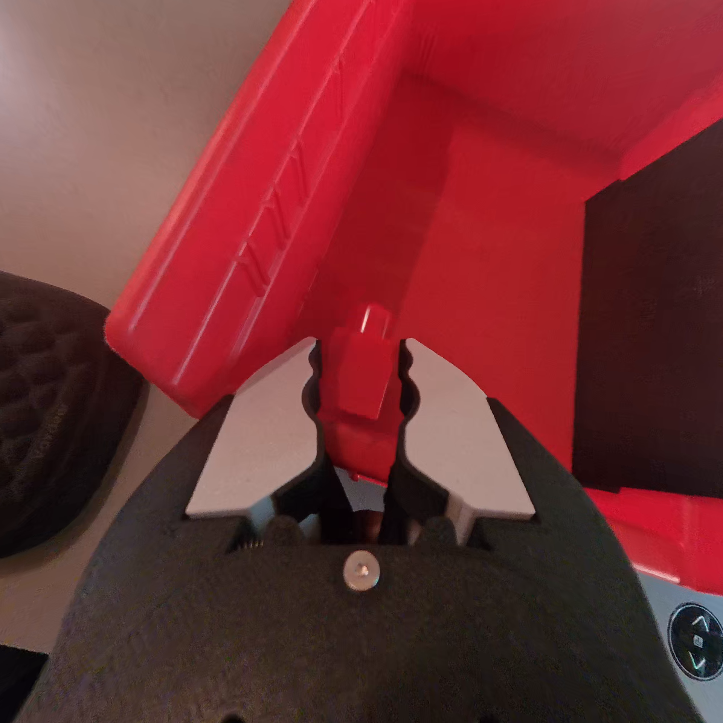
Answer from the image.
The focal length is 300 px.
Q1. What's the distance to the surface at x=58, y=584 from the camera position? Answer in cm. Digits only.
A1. 13.6

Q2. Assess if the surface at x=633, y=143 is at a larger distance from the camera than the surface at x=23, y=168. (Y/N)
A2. Y

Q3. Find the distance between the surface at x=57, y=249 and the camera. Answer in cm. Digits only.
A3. 17.1

